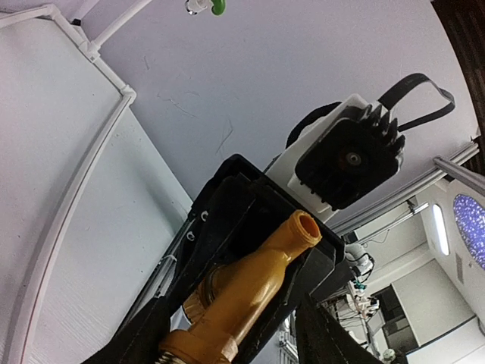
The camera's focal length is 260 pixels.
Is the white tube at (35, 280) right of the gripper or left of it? left
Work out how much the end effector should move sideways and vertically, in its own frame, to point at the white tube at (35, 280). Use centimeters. left 27.4 centimeters, down 15.2 centimeters
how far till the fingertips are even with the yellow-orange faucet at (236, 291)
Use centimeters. 0.5 centimeters
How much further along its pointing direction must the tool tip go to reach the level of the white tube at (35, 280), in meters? 0.110 meters
